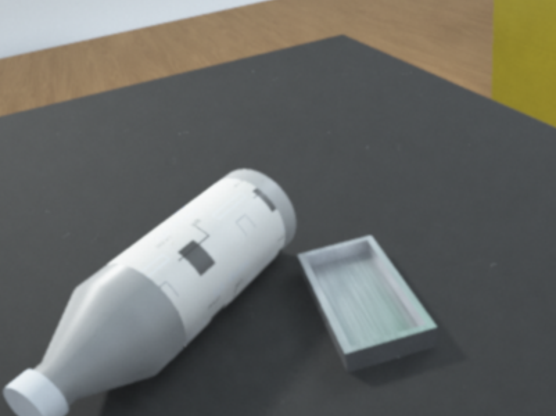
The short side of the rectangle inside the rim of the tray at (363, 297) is 45mm.
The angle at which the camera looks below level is 28 degrees.
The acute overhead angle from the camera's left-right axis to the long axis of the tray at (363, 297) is 78 degrees.
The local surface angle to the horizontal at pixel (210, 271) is 66 degrees.
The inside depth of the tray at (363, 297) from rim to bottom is 10mm.
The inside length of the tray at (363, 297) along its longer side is 100mm.
